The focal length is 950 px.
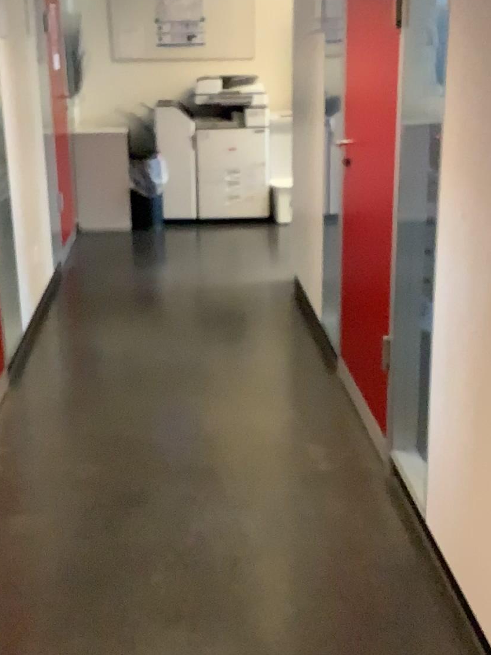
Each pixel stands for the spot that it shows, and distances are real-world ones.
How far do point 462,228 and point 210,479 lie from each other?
1.39 meters

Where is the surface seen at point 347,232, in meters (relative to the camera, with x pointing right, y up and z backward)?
(0.39, 0.37, -3.64)

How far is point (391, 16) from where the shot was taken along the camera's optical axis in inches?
121

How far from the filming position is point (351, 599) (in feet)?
8.68

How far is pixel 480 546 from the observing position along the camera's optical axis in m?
2.38

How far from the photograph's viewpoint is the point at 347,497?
3214 mm

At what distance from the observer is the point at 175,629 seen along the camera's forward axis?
8.25 ft

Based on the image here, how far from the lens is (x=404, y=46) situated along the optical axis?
3.05 meters

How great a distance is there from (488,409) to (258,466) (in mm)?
1329

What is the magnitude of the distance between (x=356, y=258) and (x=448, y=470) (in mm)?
1187

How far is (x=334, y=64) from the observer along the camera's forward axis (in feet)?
15.0

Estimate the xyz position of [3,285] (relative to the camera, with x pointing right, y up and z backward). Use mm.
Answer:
(-1055, 183, -4105)

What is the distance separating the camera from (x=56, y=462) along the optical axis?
3.48 meters

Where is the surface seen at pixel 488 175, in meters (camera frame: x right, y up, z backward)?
(0.56, 0.35, -2.20)

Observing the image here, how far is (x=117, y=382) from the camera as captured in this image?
4.23m
